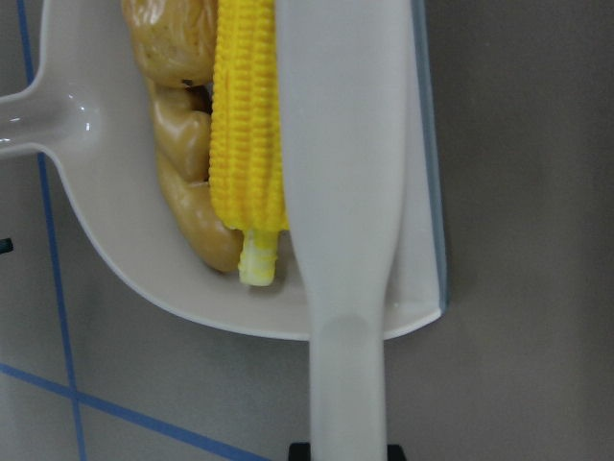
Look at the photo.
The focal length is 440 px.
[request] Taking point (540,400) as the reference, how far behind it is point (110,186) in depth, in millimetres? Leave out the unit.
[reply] 51
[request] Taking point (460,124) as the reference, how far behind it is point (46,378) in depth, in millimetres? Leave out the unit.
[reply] 218
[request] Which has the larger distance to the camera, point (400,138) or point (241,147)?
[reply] point (241,147)
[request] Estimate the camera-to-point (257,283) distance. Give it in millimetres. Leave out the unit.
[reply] 214
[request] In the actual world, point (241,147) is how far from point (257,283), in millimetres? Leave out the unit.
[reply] 67
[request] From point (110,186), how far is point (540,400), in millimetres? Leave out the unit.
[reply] 226
